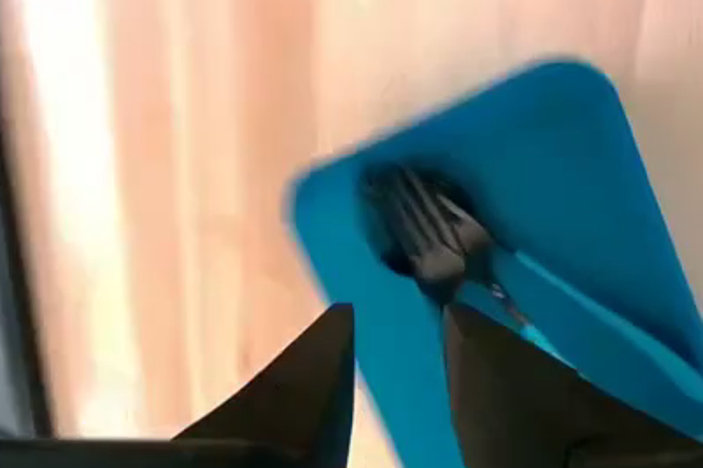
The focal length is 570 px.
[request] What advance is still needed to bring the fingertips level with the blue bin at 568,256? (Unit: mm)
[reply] 127 millimeters more.
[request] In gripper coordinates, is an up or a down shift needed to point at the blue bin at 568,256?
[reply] The gripper should go down.
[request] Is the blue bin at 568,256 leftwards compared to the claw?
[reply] no
